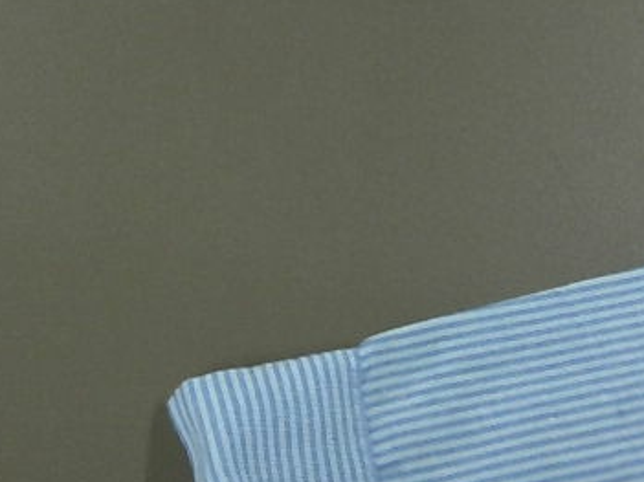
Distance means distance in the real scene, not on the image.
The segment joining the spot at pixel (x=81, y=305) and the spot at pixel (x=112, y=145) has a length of 3.8 centimeters.
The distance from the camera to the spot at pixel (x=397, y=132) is 20.5 centimeters.
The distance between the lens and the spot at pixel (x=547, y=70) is 21.6 centimeters.
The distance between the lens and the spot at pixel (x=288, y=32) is 21.0 centimeters.
